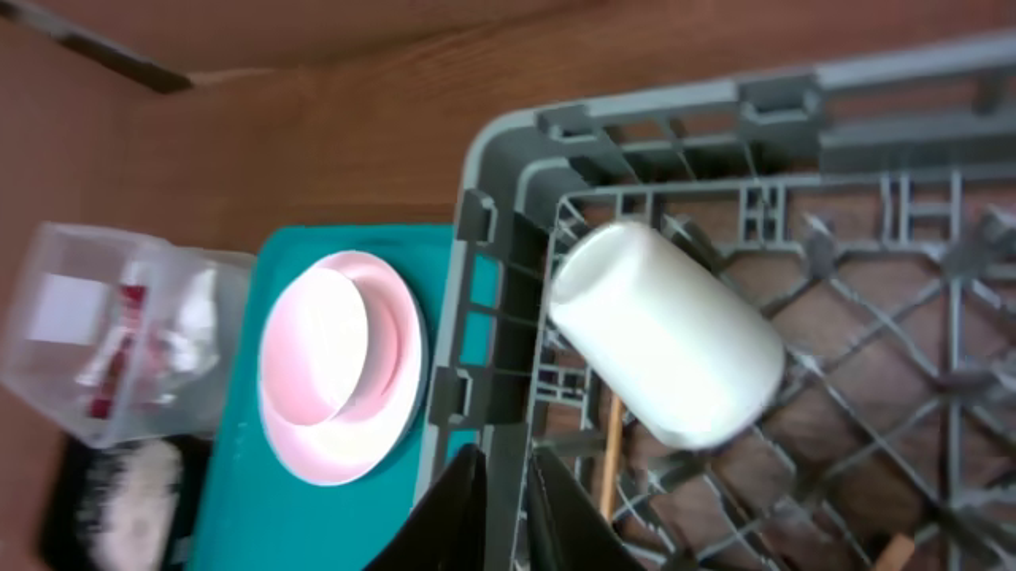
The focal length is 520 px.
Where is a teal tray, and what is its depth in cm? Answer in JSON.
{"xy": [238, 476], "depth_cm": 47.8}
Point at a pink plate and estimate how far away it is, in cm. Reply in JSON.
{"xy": [397, 383], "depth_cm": 38.0}
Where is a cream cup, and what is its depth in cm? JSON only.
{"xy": [667, 335], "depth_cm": 19.6}
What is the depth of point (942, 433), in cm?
22.1
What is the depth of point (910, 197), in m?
0.241
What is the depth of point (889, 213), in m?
0.242
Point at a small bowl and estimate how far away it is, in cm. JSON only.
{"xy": [319, 341], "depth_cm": 43.9}
